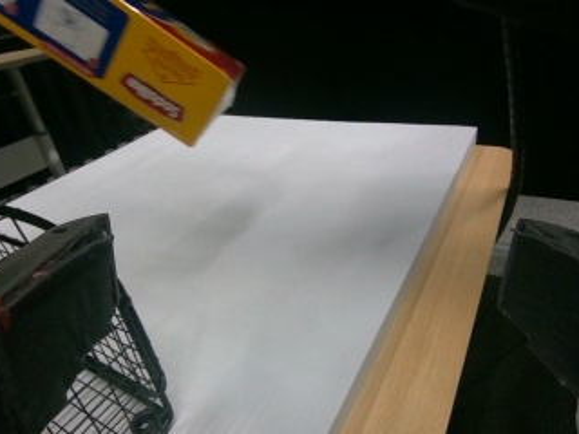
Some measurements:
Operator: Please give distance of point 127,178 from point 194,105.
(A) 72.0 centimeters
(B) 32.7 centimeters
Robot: (B) 32.7 centimeters
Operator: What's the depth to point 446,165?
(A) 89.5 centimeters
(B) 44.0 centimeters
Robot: (B) 44.0 centimeters
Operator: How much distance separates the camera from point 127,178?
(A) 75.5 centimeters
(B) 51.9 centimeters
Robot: (B) 51.9 centimeters
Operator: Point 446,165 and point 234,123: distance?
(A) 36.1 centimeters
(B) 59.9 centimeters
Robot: (A) 36.1 centimeters
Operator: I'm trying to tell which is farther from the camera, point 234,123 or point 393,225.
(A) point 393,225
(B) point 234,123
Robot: (B) point 234,123
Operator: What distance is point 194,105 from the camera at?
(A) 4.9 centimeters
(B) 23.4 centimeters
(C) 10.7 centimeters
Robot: (B) 23.4 centimeters
